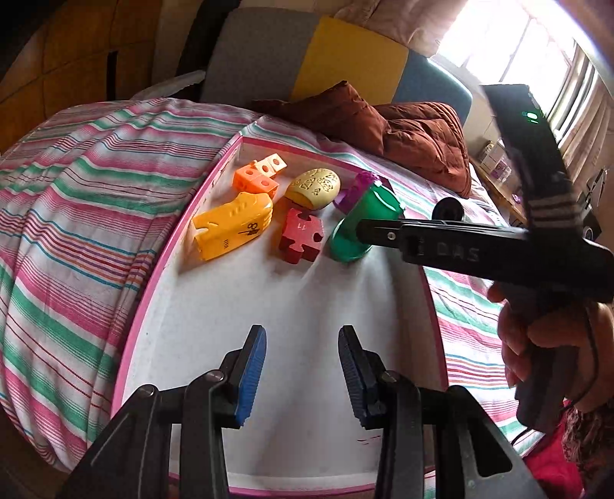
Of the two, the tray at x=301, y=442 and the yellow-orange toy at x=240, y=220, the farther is the yellow-orange toy.
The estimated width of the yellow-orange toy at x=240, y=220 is 3.3 centimeters.
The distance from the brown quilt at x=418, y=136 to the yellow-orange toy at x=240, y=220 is 44.1 centimeters.
